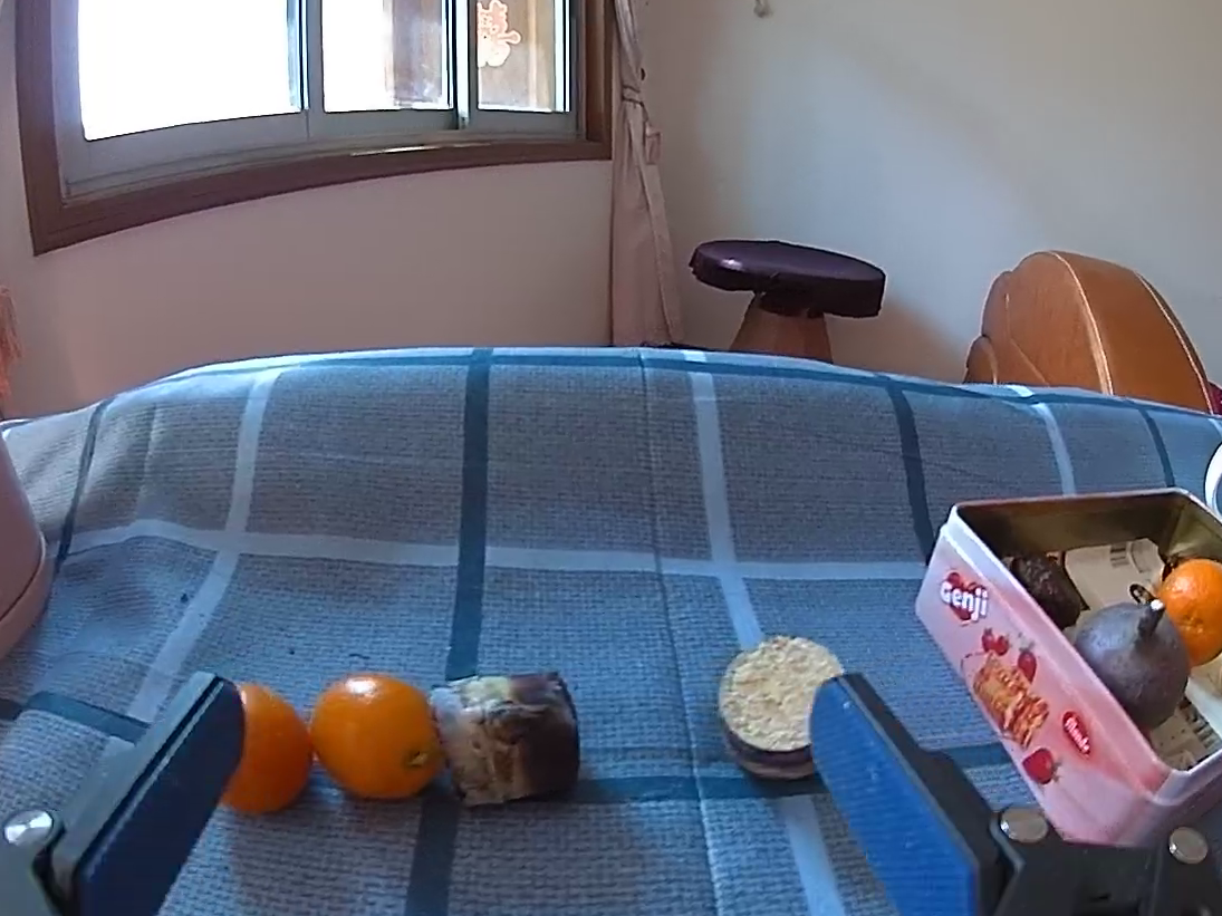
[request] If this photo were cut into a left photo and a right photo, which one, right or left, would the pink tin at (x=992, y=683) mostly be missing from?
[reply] left
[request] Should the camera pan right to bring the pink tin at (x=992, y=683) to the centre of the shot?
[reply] yes
